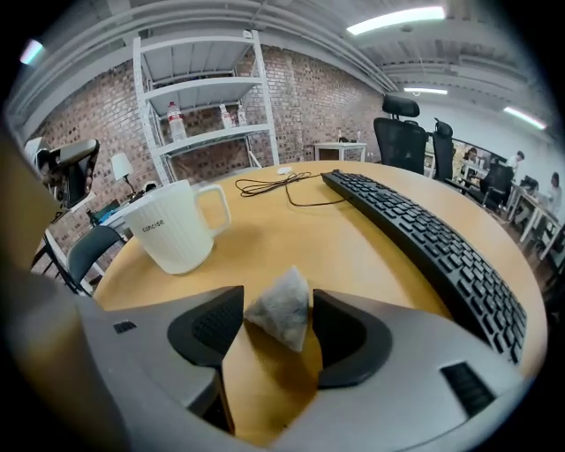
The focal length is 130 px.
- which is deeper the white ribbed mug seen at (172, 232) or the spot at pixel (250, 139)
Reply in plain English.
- The spot at pixel (250, 139).
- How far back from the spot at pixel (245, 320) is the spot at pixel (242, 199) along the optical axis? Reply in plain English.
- That's about 208 millimetres.
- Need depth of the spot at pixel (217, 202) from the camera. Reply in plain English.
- Depth: 335 millimetres.
